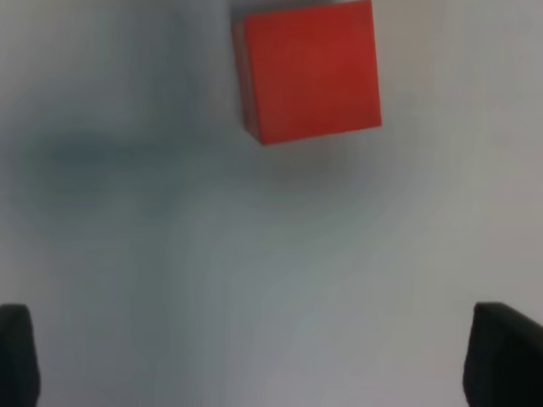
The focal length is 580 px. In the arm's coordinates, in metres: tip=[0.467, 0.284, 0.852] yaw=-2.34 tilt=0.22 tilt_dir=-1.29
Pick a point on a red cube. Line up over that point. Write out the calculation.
Red cube: at (313, 68)
Spot straight below the gripper: (221, 205)
Gap right in the picture ≈ 0.027 m
Gap up in the picture ≈ 0.053 m
Picture right, in the arm's axes = (cos(yaw), sin(yaw)) = (cos(-2.34), sin(-2.34)) = (-0.696, -0.718)
Picture up, in the arm's axes = (-sin(yaw), cos(yaw)) = (0.718, -0.696)
Move = gap right × picture right + gap up × picture up = 0.027 × (-0.696, -0.718) + 0.053 × (0.718, -0.696) = (0.019, -0.056) m
Goal = tip + move = (0.467, 0.284) + (0.019, -0.056) = (0.486, 0.228) m
Distance to move = √(0.019² + (-0.056)²) = 0.059 m
Already lined up (within 0.02 m)? 0.059 ≥ 0.02, so no
